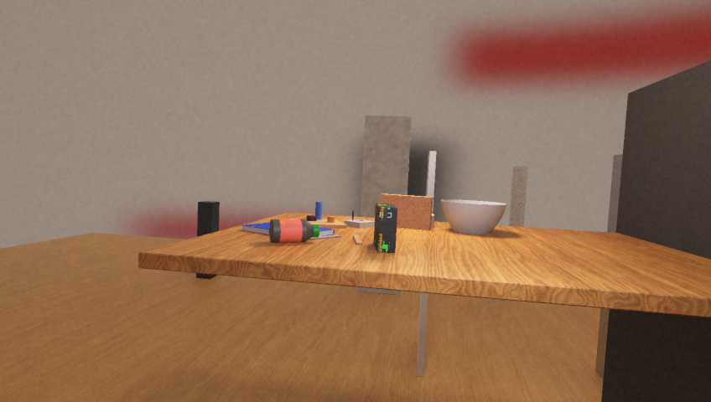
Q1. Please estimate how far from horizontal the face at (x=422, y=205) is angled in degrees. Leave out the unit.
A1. 90

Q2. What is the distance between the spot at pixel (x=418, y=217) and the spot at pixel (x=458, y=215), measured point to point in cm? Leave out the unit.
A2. 12.3

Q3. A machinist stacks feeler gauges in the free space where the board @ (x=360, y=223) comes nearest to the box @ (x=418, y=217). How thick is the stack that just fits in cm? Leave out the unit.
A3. 3.9

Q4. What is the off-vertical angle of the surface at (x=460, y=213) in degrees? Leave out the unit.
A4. 20

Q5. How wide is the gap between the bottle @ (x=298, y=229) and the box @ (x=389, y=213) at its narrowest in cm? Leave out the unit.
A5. 12.7

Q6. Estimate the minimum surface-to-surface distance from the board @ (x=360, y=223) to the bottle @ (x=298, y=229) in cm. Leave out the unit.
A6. 29.1

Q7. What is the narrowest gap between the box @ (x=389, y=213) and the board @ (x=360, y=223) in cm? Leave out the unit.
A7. 25.7

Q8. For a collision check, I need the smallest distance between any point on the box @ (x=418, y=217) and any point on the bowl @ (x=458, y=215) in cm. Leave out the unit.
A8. 2.7

